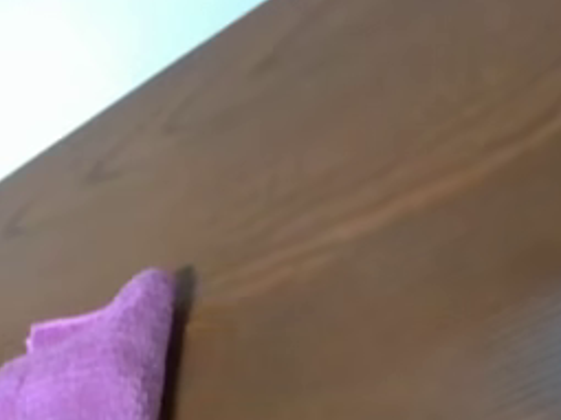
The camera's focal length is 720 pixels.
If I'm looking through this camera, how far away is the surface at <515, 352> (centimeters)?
Roughly 32.9 cm from the viewpoint.
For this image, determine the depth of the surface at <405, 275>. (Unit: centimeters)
Close to 39.7 cm.
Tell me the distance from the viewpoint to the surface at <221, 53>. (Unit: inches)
Roughly 27.2 in.
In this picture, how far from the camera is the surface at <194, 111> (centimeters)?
Looks like 65.2 cm.
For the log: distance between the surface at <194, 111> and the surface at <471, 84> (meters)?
I'd say 0.277 m.
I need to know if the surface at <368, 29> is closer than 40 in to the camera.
Yes.
